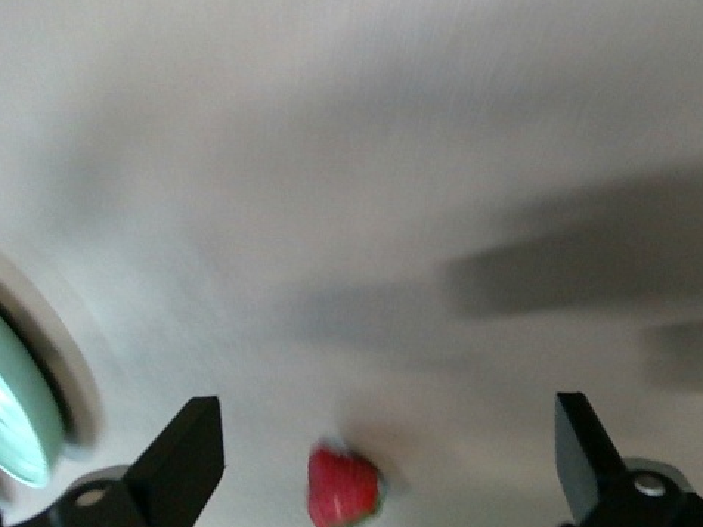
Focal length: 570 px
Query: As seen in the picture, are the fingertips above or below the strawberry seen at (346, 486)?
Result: The fingertips appear above the strawberry seen at (346, 486) in the picture.
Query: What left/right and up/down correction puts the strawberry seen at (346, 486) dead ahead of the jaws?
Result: Translate 0.024 metres left and 0.074 metres down.
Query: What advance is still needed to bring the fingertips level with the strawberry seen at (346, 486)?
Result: Estimated 0.074 metres.
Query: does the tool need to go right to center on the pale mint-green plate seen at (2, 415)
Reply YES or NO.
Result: NO
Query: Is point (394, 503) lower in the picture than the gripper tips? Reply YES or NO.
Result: YES.
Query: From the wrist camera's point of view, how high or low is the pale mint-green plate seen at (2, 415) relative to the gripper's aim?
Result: Shift 0.145 metres down to line up.
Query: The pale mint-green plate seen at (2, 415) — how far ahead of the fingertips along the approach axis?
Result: It's 0.272 metres.
